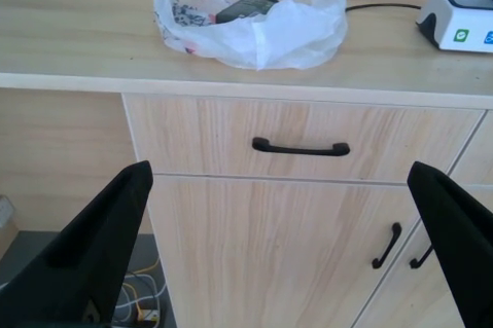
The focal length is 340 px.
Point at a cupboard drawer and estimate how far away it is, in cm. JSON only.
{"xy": [195, 133], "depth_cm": 44.8}
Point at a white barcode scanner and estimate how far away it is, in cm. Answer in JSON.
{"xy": [465, 21], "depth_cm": 48.4}
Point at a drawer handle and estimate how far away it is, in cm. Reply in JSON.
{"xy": [339, 151], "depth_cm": 45.9}
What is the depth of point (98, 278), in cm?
8.4
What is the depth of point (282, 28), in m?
0.365
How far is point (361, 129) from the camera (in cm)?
44.8
